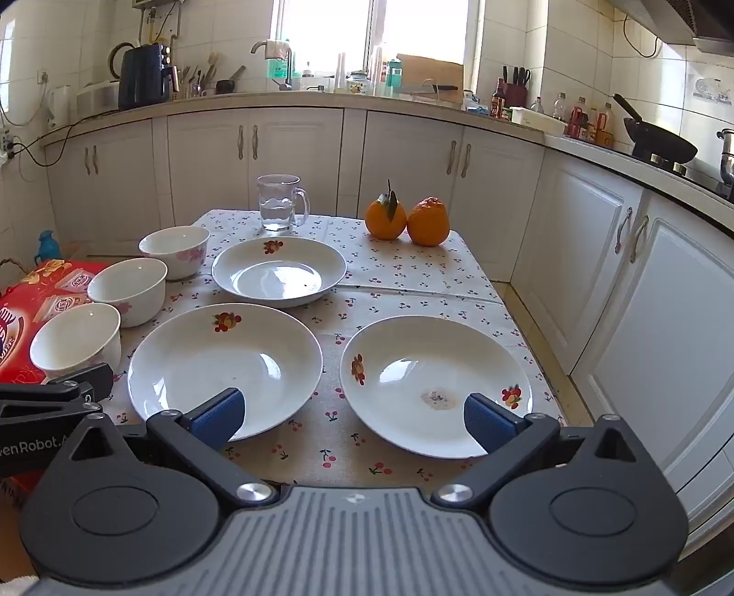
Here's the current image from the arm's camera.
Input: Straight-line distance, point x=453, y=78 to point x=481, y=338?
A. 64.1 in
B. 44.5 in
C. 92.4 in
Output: A.
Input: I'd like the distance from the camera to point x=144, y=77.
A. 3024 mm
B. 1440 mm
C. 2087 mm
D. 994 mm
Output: D.
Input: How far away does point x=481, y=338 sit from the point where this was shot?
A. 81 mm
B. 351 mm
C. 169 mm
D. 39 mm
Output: B.
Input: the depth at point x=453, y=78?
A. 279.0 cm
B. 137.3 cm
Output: B.
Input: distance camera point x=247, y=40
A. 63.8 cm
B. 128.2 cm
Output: B.
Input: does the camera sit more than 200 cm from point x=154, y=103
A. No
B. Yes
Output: A.
